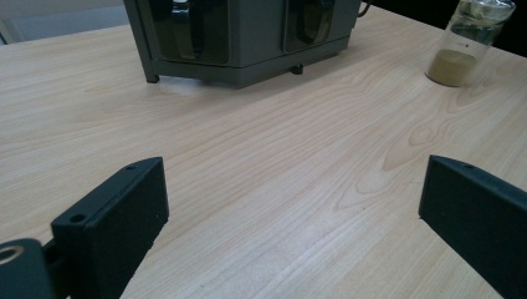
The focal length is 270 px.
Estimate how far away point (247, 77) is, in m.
0.370
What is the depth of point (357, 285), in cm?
19.9
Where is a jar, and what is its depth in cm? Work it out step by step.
Position in the image: (469, 40)
Opposite edges: (448, 25), (487, 50)
Span in the image = √((487 − 448)² + (50 − 25)²) = 46 px
Real span ≈ 6.6 cm
Depth = focal length × real span ÷ span in the image = 270 × 6.6 ÷ 46 = 38.7 cm
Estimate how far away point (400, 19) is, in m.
0.699
